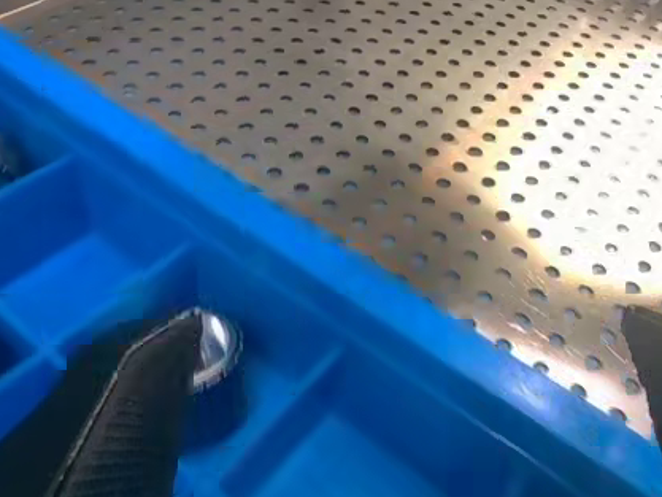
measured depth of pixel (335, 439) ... 7 in
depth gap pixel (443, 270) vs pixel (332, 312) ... 3 in
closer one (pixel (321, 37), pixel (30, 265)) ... pixel (30, 265)
